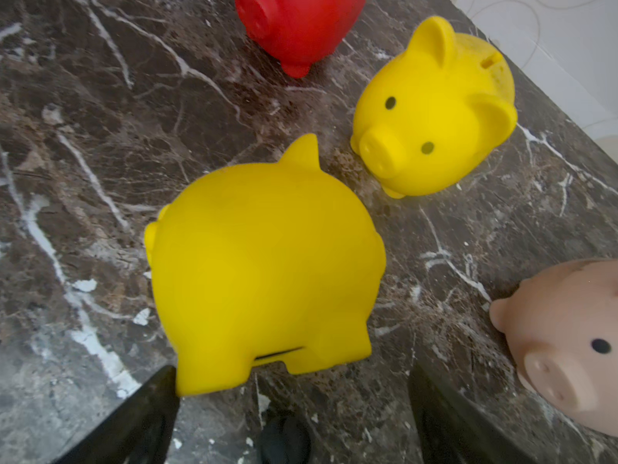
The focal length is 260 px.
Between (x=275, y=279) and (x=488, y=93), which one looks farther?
(x=488, y=93)

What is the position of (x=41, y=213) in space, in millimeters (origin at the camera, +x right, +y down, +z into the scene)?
(-173, -11, 157)

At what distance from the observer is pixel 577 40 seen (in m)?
0.362

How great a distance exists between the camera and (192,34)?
0.755 ft

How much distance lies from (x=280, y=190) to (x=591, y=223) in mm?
407

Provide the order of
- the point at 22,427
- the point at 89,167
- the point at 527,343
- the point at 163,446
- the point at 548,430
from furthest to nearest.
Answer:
the point at 548,430, the point at 527,343, the point at 89,167, the point at 22,427, the point at 163,446

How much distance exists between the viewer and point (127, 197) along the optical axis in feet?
0.574

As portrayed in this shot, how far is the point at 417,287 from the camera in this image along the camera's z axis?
0.745ft

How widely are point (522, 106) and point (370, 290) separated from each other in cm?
38.8

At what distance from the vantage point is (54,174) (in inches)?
6.49

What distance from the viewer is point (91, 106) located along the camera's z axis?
185 millimetres

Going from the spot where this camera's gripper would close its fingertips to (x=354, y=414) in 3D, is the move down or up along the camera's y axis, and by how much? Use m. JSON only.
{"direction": "down", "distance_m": 0.068}

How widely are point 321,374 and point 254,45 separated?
27.6 centimetres

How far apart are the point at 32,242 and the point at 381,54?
35.3cm

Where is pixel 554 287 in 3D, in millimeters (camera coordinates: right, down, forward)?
(174, 36, 195)

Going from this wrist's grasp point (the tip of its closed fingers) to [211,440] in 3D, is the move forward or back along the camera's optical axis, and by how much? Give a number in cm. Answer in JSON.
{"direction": "forward", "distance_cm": 5.8}

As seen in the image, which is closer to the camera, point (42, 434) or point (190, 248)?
point (190, 248)

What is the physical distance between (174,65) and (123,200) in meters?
0.121

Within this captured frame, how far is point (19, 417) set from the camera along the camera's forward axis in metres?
0.130

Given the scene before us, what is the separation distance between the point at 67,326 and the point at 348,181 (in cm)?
22.2

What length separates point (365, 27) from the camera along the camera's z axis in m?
0.305

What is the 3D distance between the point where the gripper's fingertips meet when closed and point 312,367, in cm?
1.6

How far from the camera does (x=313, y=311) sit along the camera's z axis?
0.099 m

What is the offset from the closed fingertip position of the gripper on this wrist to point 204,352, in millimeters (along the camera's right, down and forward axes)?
(-30, -13, -10)

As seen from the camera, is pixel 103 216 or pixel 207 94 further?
pixel 207 94

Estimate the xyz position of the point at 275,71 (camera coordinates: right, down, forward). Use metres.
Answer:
(-0.033, -0.144, 0.246)

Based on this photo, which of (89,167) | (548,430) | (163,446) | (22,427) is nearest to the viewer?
(163,446)
